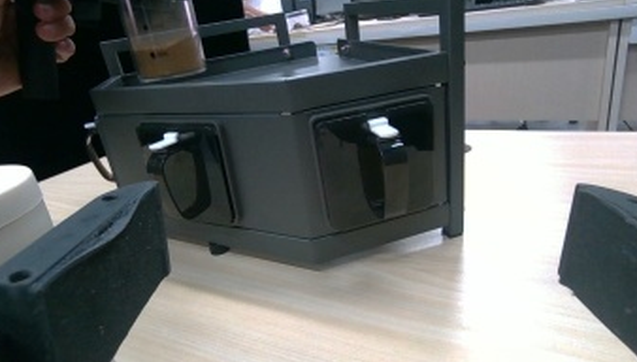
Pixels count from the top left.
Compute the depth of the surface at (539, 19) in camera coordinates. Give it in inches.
Approximately 68.3 in.

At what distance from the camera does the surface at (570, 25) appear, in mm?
The depth is 1734 mm.

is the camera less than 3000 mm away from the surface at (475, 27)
Yes

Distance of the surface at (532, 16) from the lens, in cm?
Somewhere near 173.9 cm.

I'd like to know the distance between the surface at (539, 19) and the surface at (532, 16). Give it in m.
Straight line: 0.036 m.

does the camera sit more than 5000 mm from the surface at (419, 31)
No

